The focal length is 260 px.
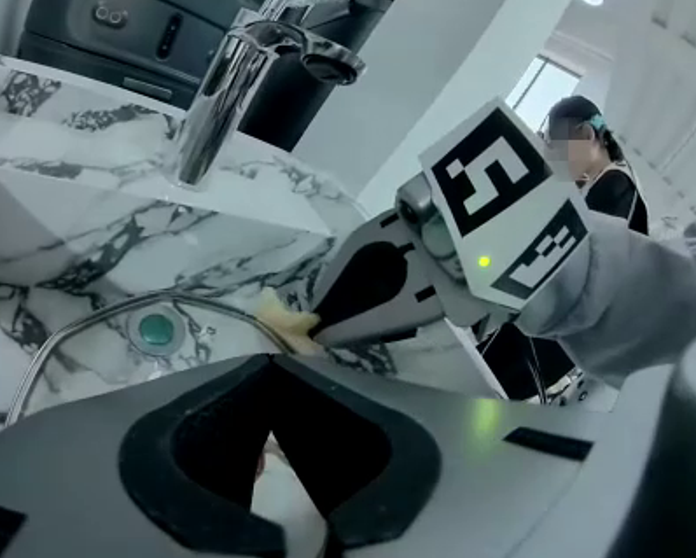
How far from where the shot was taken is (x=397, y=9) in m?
0.41

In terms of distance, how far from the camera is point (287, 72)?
2.393 ft

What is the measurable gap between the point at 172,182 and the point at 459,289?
0.23 m

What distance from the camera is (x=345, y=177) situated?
0.50 m

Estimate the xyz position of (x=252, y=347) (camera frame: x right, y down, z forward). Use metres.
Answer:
(-0.106, 0.083, 0.295)

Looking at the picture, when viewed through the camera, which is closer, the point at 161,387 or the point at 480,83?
the point at 161,387

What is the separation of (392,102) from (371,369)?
1.461 ft

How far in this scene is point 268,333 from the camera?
32.5 cm

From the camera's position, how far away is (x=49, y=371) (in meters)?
0.12

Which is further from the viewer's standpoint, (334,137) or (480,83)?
(334,137)

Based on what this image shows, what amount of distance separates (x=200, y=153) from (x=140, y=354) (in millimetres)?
193

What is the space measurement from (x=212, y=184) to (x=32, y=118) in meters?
0.18

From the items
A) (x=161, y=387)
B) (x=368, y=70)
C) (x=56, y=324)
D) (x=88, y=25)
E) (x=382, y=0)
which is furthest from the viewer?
(x=382, y=0)

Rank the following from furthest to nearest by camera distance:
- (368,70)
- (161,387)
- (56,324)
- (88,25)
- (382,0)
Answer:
(382,0)
(368,70)
(88,25)
(56,324)
(161,387)

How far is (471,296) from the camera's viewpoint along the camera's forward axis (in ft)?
0.50

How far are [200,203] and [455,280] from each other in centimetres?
19.4

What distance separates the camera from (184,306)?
0.26 meters

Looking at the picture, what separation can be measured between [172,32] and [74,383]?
0.56 meters

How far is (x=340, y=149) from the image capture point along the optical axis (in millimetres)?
508

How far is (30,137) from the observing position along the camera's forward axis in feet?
0.27

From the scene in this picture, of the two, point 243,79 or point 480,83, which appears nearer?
point 243,79

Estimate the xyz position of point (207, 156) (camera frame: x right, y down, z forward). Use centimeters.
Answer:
(-11.2, -10.0, 17.8)

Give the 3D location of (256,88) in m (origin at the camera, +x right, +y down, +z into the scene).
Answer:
(-0.063, -0.146, 0.160)
